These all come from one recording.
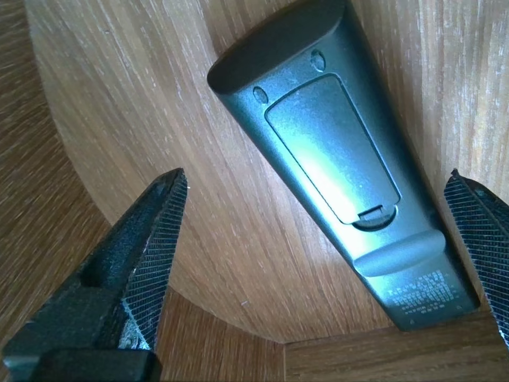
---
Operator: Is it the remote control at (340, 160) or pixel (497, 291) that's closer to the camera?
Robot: pixel (497, 291)
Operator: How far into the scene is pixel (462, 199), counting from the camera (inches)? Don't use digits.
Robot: four inches
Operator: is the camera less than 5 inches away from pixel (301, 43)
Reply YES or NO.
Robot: YES
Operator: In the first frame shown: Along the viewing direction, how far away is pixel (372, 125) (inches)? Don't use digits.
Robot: four inches
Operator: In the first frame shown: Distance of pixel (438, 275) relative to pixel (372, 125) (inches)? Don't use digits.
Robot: three inches
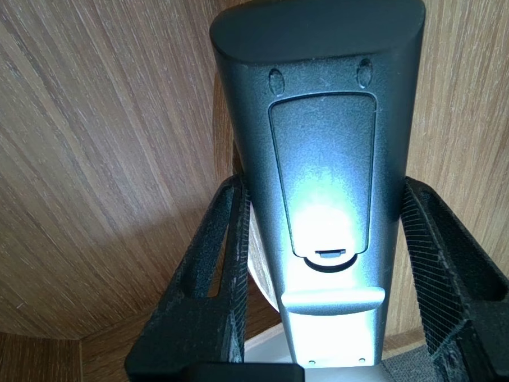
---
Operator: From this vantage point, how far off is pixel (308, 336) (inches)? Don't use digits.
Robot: five inches
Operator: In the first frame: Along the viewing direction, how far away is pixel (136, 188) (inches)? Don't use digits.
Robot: six inches
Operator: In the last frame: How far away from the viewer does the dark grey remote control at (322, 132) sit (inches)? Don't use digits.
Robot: three inches
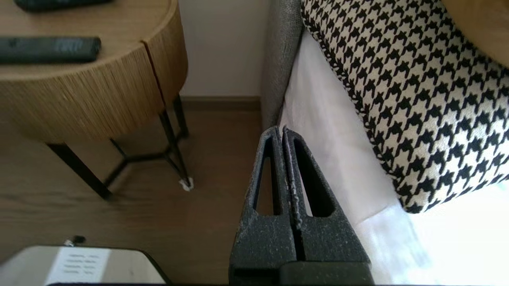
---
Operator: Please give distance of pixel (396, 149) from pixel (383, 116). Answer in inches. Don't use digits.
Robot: one inch
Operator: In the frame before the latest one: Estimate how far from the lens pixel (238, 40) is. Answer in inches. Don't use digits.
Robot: three inches
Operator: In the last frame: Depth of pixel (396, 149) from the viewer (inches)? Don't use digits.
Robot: eight inches
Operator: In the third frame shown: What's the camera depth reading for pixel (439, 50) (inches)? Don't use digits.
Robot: eight inches
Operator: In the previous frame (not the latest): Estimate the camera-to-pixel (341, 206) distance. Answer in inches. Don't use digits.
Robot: four inches
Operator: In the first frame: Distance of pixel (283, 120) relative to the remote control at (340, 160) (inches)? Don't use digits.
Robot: one inch
